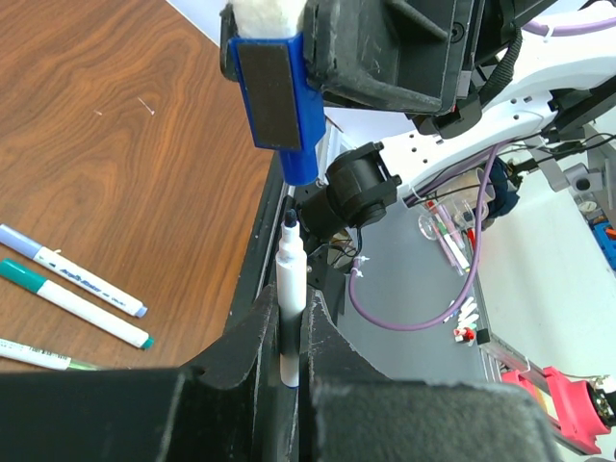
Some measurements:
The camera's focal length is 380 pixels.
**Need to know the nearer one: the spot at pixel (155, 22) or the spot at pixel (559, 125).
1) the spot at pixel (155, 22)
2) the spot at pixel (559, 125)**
2

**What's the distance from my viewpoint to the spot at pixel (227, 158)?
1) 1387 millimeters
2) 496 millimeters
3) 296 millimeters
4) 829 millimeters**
2

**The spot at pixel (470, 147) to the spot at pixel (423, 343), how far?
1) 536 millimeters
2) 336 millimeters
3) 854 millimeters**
2

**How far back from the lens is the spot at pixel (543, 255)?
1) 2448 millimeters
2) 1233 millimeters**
1

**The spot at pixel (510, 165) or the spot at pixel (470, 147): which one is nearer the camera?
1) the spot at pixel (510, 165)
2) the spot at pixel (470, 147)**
2

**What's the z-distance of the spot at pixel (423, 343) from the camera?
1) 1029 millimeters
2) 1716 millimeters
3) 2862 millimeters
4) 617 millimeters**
4

